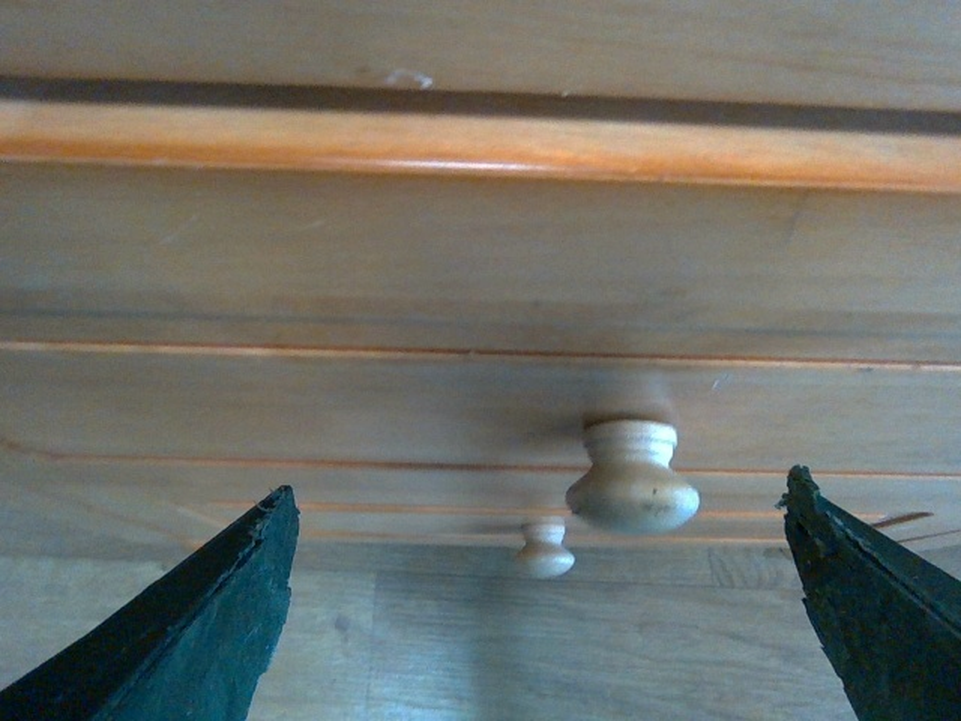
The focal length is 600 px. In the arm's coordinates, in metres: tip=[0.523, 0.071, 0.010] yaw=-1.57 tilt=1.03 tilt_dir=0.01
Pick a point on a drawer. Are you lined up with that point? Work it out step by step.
Drawer: pixel (377, 407)
Where the gripper would land if lowered vertically: (492, 649)
Offset right in the image ≈ -0.026 m
Offset up in the image ≈ 0.016 m
Image right, in the arm's axes = (cos(yaw), sin(yaw)) = (cos(-1.57), sin(-1.57)) = (0.001, -1.000)
Image up, in the arm's axes = (-sin(yaw), cos(yaw)) = (1.000, 0.001)
Move = offset right × image right + offset up × image up = -0.026 × (0.001, -1.000) + 0.016 × (1.000, 0.001) = (0.016, 0.026) m
Target = tip + move = (0.523, 0.071) + (0.016, 0.026) = (0.539, 0.097) m
Length of the move = √(0.016² + 0.026²) = 0.031 m
Lined up (within 0.02 m)? 0.031 ≥ 0.02, so no
